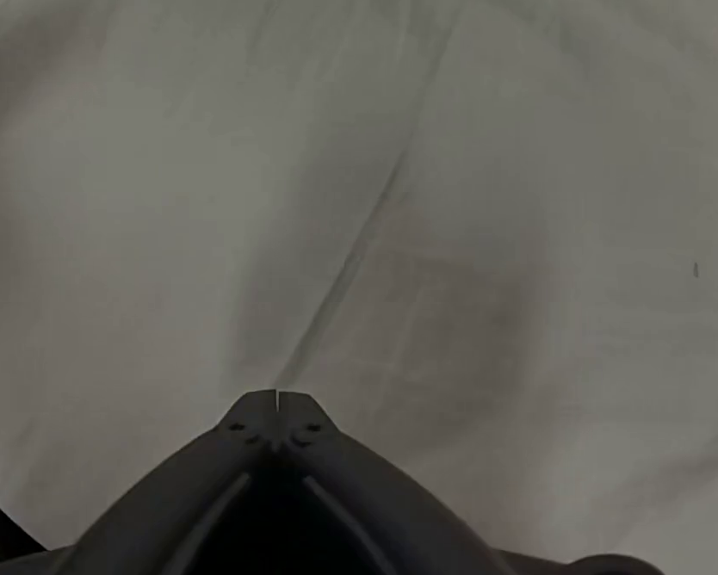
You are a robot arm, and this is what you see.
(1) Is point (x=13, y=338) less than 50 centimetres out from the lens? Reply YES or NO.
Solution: YES
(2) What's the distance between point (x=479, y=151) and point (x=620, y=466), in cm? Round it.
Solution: Roughly 14 centimetres
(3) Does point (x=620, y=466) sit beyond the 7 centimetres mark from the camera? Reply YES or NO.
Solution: YES
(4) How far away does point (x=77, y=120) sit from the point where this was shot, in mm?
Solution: Roughly 268 millimetres
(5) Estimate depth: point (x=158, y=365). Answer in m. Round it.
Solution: Roughly 0.20 metres
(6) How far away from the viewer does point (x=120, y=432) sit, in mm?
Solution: Roughly 197 millimetres
